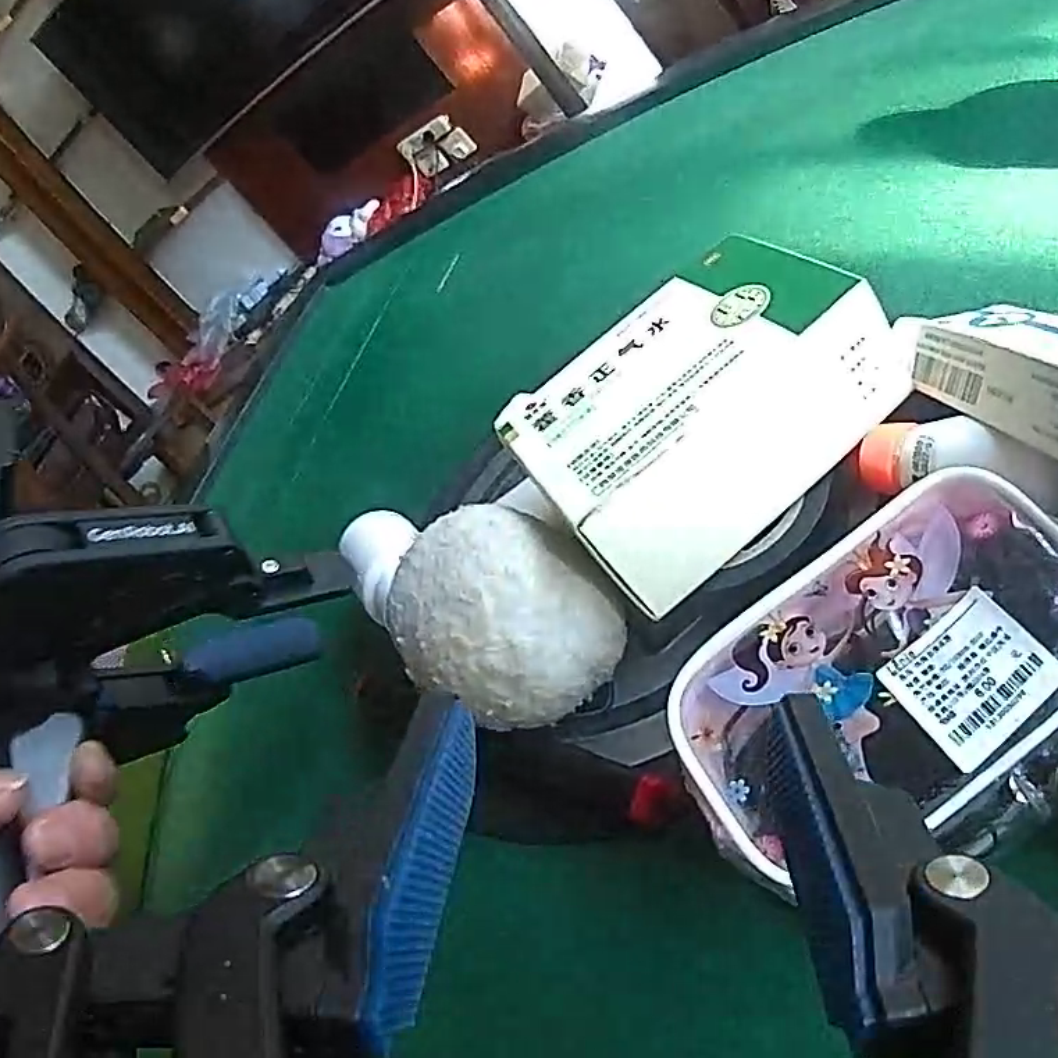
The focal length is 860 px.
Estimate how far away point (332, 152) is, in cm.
232.3
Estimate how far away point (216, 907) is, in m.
0.070
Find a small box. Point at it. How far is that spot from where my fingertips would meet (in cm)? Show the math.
Where the fingertips would meet: pixel (626, 727), depth: about 12.9 cm
Small box: pixel (757, 367), depth: about 21.4 cm
Ahead = object depth - fingertip depth = 21.4 - 12.9 = 8.5 cm
Right of the fingertips: about 3.4 cm
Down from the fingertips: about -6.8 cm
Total distance = sqrt(ahead^2 + right^2 + down^2) = sqrt(8.5^2 + 3.4^2 + (-6.8)^2) = 11.4 cm
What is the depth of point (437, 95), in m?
2.174
